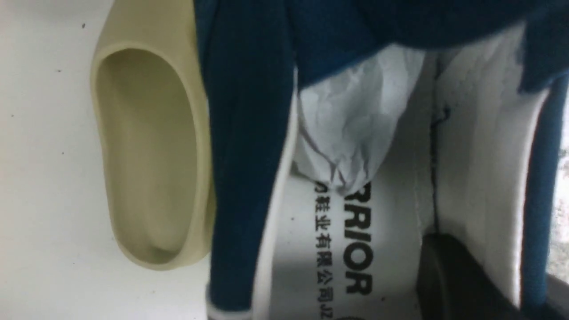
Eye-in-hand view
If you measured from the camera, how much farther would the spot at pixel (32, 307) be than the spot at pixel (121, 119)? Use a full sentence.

The depth of the spot at pixel (32, 307) minus the depth of the spot at pixel (121, 119) comes out to 3.1 inches.

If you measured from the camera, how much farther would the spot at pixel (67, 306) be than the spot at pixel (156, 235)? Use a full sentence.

The depth of the spot at pixel (67, 306) minus the depth of the spot at pixel (156, 235) comes out to 2.2 inches.

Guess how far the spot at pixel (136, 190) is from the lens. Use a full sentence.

The z-distance from the camera to the spot at pixel (136, 190) is 12.8 inches.

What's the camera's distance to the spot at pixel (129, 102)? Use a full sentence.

The depth at the spot at pixel (129, 102) is 12.4 inches.

